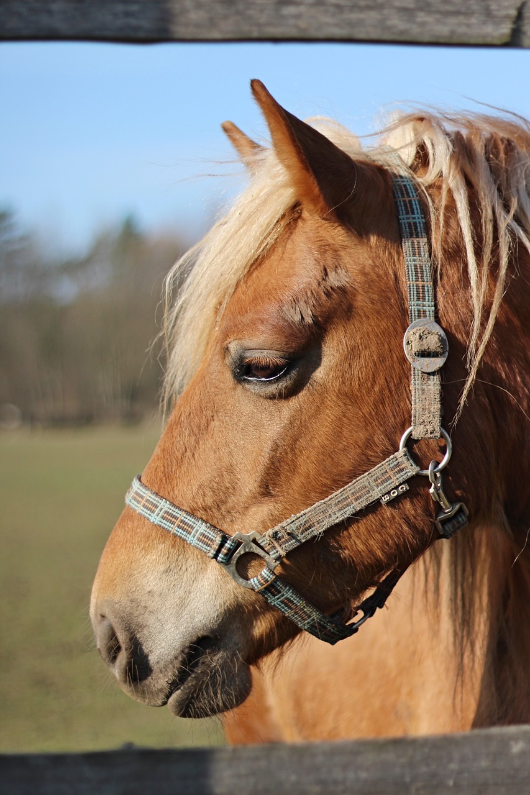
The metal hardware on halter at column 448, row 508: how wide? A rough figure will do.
28 mm
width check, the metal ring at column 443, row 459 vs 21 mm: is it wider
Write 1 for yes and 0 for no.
1
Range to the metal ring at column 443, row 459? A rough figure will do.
973 mm
